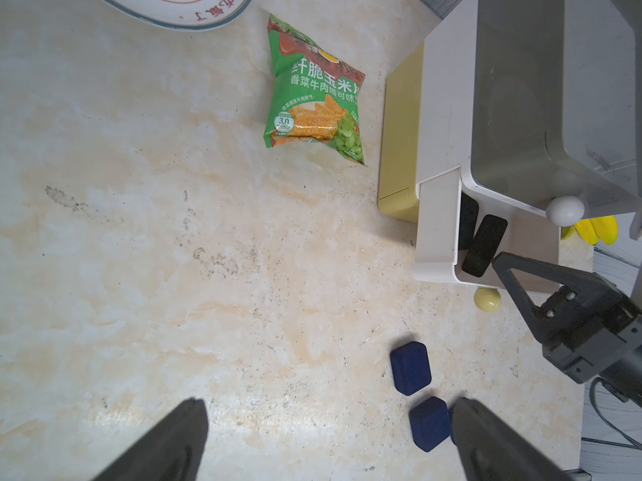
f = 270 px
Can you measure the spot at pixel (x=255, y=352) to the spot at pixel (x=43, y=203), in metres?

Around 0.229 metres.

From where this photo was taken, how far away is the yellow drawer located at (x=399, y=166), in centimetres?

Around 34.9 centimetres.

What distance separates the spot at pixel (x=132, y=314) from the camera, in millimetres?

Around 251 millimetres.

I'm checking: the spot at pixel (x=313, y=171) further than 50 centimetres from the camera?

No.

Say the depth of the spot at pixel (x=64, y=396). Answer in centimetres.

Around 22.5 centimetres.

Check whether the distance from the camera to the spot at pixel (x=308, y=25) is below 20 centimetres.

No.

